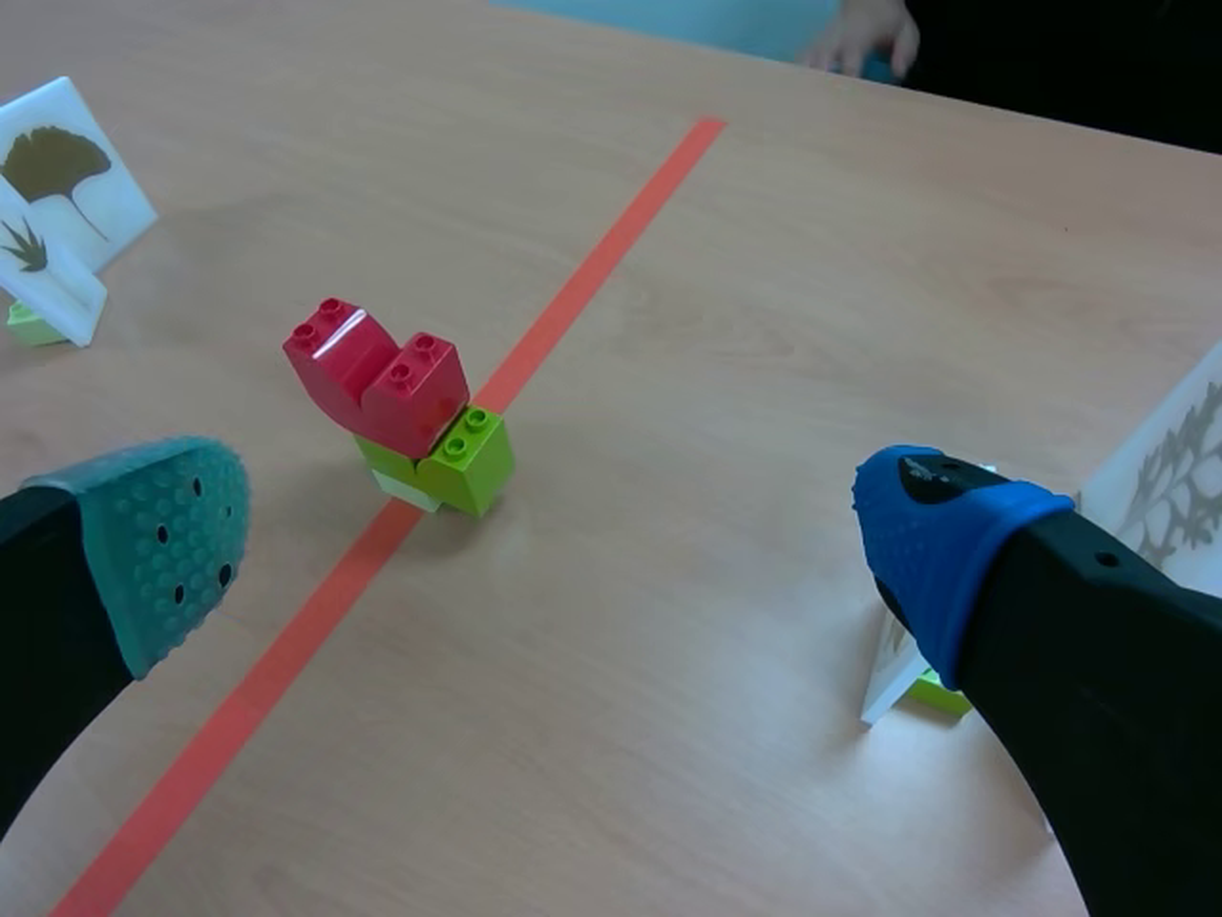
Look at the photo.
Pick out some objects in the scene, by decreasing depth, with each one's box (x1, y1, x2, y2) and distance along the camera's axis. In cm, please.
white card with leaf: [0, 78, 157, 346], 44.3 cm
green toy block: [6, 302, 67, 348], 42.5 cm
green toy block: [372, 470, 441, 514], 36.0 cm
green toy block: [353, 436, 420, 489], 33.9 cm
green toy block: [416, 405, 514, 516], 31.3 cm
green toy block: [905, 669, 972, 716], 29.8 cm
red toy block: [283, 298, 399, 439], 29.1 cm
red toy block: [361, 334, 470, 460], 28.8 cm
white card with leaf: [861, 344, 1222, 724], 28.2 cm

